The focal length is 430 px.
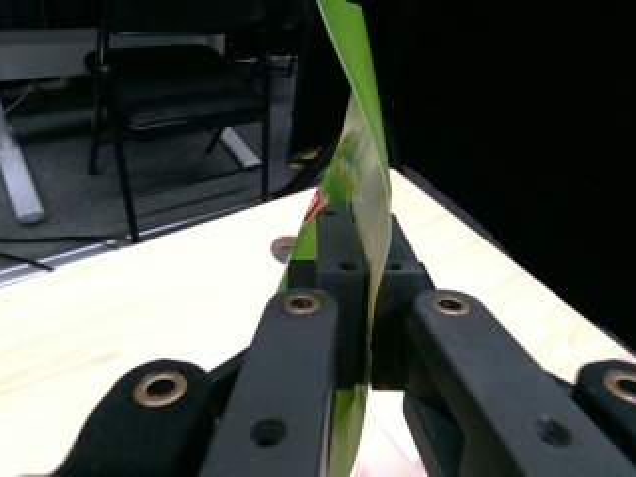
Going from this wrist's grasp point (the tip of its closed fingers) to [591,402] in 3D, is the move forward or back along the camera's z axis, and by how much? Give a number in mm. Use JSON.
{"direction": "back", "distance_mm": 53}

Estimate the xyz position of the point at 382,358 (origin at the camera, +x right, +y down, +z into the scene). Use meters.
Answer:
(0.013, 0.025, 0.088)

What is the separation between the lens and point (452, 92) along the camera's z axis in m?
1.25

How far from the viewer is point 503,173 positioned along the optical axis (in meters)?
1.15

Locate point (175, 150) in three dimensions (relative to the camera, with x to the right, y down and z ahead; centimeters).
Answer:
(-56.8, -35.4, 172.9)

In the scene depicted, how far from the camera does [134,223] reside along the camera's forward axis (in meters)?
1.23

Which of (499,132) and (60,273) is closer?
(60,273)

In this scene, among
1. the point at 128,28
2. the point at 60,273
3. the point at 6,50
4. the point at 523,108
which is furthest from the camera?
the point at 6,50

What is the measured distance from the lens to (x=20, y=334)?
0.36 meters

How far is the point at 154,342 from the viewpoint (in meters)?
0.38

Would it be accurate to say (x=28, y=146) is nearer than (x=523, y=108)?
No

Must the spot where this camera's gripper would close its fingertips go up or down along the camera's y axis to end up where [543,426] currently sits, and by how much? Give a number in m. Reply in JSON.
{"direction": "down", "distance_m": 0.021}

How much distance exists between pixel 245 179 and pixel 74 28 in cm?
81.3

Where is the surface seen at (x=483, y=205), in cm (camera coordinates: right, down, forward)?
(47.1, -9.3, 121.9)

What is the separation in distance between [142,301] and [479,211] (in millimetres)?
1048

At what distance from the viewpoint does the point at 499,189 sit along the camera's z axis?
45.87 inches

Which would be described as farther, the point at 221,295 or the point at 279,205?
the point at 279,205

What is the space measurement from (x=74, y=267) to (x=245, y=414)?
1.447 ft

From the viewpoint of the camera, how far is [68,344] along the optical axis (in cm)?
36.7

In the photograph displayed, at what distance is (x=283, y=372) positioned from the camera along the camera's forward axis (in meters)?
0.06

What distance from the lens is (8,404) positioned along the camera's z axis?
1.062 feet

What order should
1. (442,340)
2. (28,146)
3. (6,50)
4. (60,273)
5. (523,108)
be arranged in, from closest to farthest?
(442,340), (60,273), (523,108), (6,50), (28,146)

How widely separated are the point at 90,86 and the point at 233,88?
1.12 metres

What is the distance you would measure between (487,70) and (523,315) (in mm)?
855

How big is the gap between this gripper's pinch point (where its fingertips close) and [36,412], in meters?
0.33

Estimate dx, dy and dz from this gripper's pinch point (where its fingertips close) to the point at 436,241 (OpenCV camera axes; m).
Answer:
(0.144, 0.002, 0.453)

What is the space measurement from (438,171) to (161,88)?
0.84 metres
